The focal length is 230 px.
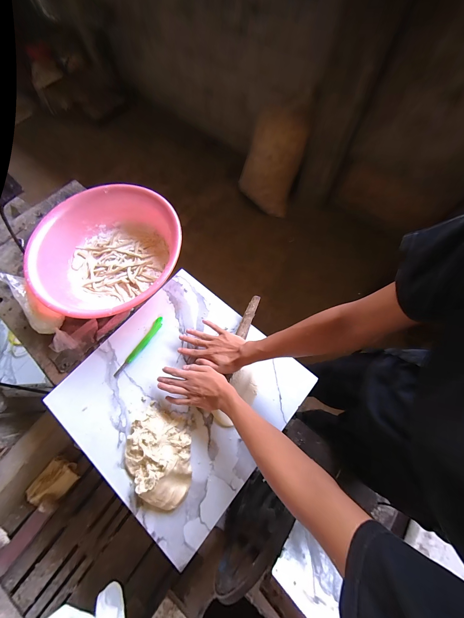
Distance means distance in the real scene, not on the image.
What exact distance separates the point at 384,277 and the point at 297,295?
0.66m

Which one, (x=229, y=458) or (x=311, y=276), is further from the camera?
(x=311, y=276)

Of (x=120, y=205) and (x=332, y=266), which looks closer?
(x=120, y=205)

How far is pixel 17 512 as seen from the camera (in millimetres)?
829

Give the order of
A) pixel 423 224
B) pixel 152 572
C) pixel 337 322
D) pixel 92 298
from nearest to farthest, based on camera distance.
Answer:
pixel 337 322 < pixel 92 298 < pixel 152 572 < pixel 423 224

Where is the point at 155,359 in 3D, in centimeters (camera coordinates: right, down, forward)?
(-20.2, 13.4, 61.5)

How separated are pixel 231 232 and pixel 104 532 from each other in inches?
74.91

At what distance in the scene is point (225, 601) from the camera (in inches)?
15.19

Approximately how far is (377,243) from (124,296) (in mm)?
1730

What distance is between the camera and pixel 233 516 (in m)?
0.69

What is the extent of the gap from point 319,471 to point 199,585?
0.67 metres

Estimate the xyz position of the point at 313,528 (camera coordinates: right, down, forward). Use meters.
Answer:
(0.092, 0.248, 0.262)

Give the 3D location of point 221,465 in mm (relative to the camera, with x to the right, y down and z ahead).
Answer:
(-25, 358, 529)

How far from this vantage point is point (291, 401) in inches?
22.84

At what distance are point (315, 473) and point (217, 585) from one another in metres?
0.34

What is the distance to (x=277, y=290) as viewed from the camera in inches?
80.36

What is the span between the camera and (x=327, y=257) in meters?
1.87

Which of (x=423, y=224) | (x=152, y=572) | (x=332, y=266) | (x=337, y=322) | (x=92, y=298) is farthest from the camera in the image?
(x=332, y=266)

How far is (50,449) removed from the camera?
0.81 meters

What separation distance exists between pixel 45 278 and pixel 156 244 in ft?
1.02

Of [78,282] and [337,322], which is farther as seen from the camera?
[78,282]

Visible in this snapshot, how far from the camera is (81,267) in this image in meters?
0.73

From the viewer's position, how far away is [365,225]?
1664 millimetres
